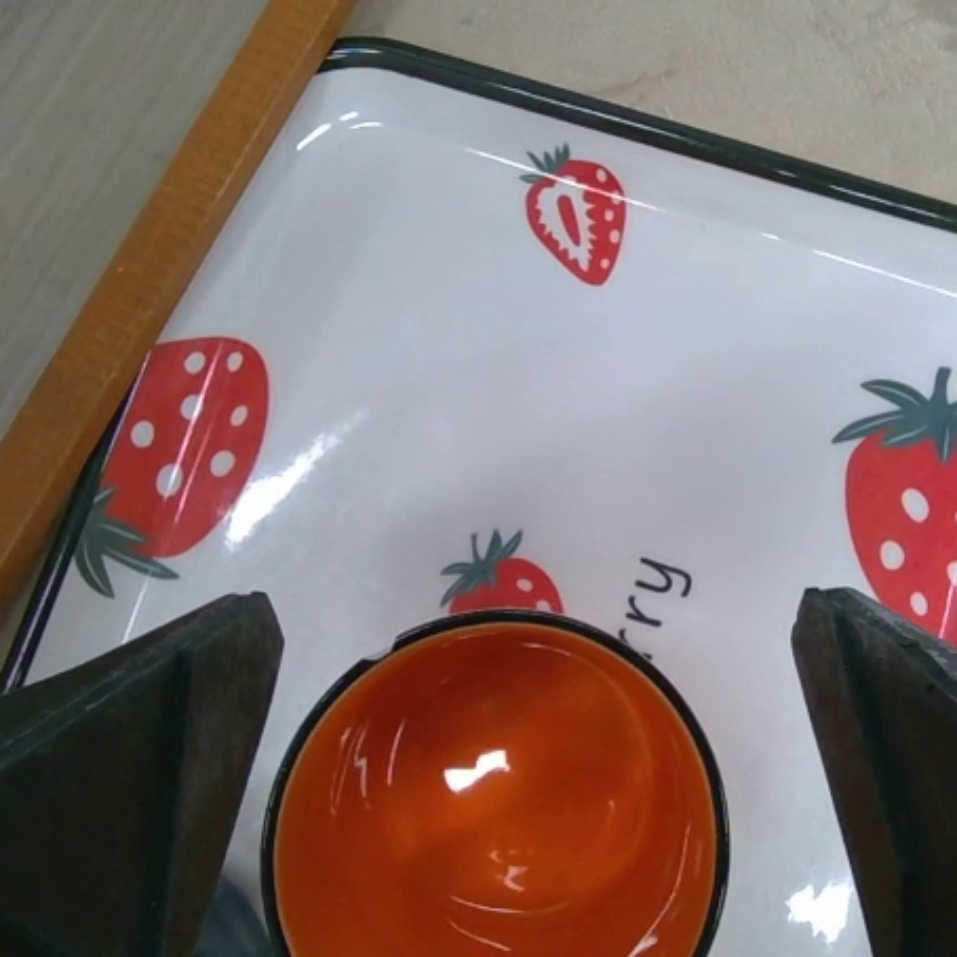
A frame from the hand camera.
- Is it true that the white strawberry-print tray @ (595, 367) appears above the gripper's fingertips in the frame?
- Yes.
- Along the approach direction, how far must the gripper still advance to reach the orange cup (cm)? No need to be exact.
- Approximately 1 cm.
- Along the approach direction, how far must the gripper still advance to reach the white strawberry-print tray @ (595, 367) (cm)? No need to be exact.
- Approximately 12 cm.
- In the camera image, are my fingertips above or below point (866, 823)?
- In the camera image, the fingertips are above point (866, 823).
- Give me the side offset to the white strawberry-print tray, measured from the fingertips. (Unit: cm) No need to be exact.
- Something like 1 cm to the right.
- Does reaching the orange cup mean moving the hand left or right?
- Left, as far as I can tell.
